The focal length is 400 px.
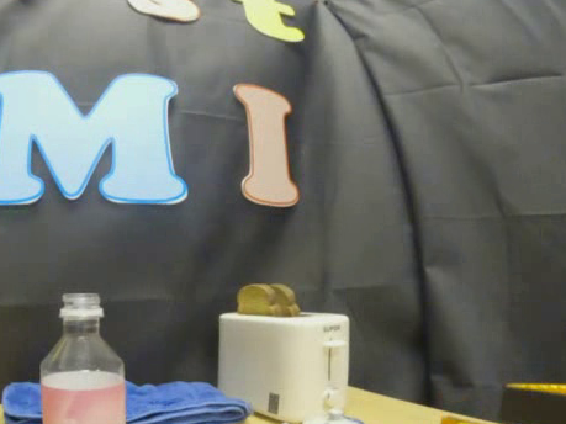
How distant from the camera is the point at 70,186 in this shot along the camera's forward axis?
1.699 ft

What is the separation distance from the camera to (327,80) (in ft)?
2.810

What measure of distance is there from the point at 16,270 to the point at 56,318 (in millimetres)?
100

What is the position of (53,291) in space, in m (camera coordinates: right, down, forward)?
(-0.320, 0.122, 0.468)

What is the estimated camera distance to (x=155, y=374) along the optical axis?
51.5 cm

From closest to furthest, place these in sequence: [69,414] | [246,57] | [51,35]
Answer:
[69,414]
[51,35]
[246,57]

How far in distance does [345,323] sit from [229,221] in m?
0.263

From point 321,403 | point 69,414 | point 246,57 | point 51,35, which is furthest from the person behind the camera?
point 246,57

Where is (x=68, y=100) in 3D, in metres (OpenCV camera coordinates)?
(-0.326, -0.228, 0.556)

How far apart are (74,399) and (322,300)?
0.552 metres

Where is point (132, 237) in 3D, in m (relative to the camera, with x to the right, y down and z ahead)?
(-0.222, 0.040, 0.548)

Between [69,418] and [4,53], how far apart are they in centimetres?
69.9

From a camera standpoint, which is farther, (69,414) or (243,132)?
(243,132)

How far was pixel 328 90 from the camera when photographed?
2.778 feet

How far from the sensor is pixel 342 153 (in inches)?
30.76

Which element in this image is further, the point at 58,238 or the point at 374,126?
the point at 374,126

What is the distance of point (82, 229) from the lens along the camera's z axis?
513 millimetres

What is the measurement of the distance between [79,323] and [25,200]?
378 millimetres

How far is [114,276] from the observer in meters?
0.519

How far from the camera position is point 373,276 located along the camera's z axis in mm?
719

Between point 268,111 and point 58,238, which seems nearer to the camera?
point 58,238

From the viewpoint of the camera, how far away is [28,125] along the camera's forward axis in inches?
20.17

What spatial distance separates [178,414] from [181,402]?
3.6cm
